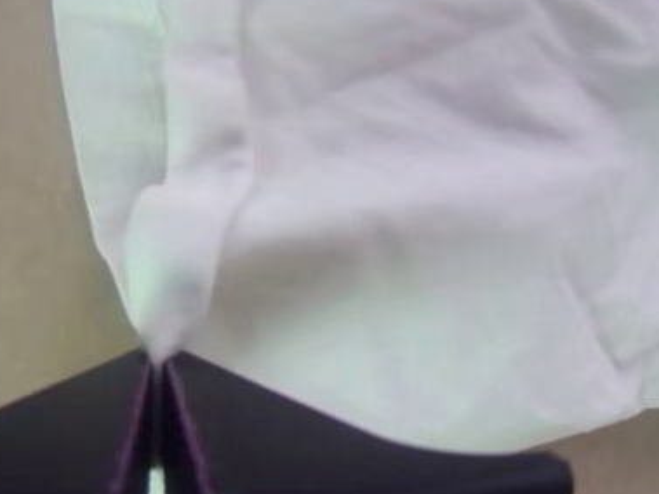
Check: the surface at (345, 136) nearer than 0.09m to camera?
No.

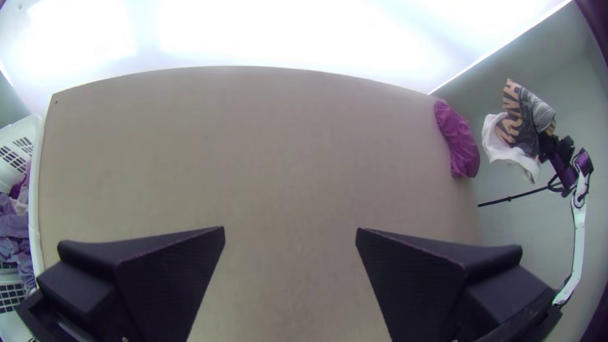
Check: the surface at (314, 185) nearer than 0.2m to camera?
No.

